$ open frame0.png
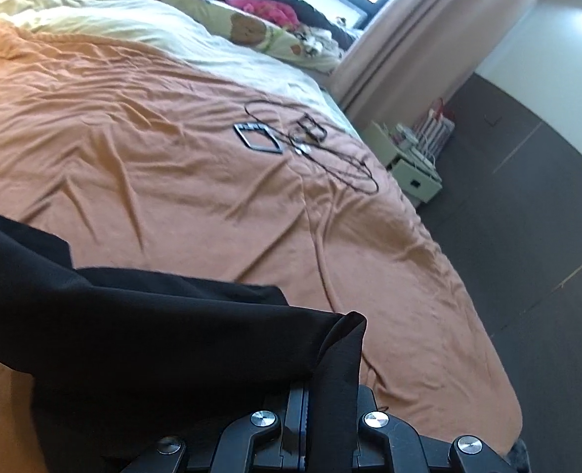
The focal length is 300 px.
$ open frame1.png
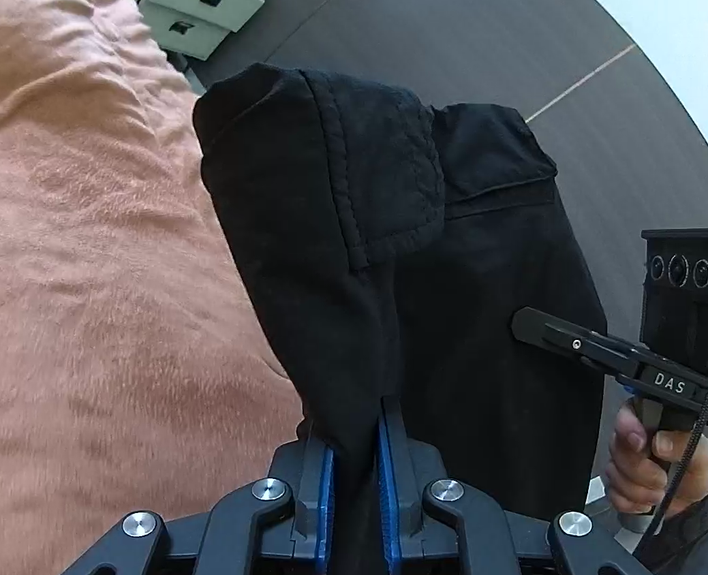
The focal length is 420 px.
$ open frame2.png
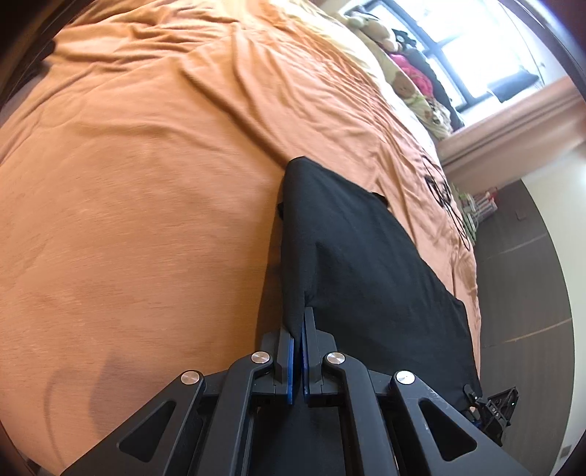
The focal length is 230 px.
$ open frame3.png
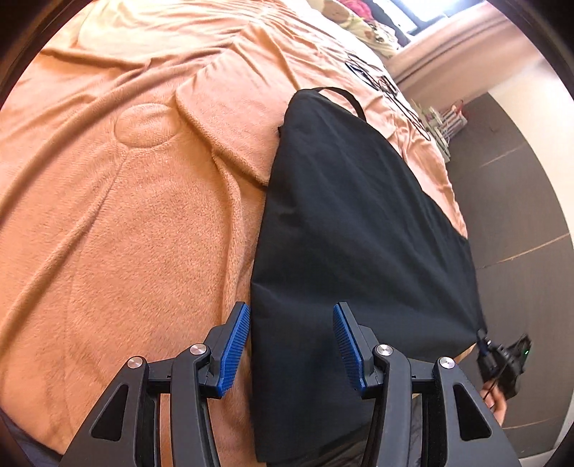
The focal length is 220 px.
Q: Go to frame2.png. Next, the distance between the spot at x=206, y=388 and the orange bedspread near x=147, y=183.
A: ~0.5 feet
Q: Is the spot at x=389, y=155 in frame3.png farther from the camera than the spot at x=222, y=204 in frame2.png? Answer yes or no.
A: yes
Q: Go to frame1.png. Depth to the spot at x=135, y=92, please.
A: ~1.0 feet
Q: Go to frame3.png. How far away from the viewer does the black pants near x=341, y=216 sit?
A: ~0.5 feet
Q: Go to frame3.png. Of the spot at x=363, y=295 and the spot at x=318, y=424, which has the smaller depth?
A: the spot at x=318, y=424
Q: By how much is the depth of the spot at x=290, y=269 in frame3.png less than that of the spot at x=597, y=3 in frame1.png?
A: 2.2 feet
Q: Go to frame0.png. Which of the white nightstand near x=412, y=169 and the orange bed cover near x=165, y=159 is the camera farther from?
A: the white nightstand
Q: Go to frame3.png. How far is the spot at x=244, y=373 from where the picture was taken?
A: ~0.4 feet
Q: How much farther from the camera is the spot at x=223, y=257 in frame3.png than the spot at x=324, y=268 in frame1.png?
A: 0.1 feet
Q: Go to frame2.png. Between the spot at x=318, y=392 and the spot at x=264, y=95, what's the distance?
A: ~1.1 feet
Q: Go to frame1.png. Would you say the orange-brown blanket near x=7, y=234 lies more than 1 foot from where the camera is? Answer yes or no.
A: no
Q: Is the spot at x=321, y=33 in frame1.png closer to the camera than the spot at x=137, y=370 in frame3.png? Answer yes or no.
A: no
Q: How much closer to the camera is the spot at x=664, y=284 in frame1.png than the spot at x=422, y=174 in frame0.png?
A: 4.3 feet
